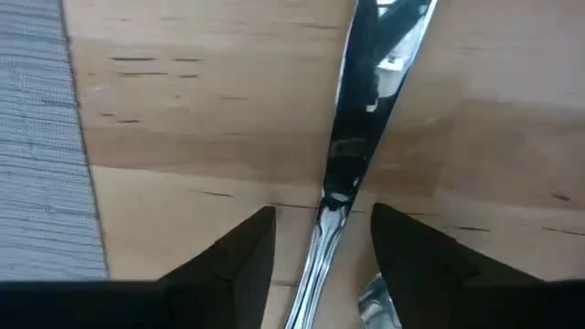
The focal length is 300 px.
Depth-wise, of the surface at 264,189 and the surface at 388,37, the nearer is the surface at 388,37.
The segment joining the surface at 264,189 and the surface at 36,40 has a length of 85 mm.
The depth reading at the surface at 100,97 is 97 mm.
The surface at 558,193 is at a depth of 100 mm.
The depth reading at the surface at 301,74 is 90 mm.
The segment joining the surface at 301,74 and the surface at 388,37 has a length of 27 mm.
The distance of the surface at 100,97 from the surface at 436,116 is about 109 mm.
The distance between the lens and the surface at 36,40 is 91 mm.
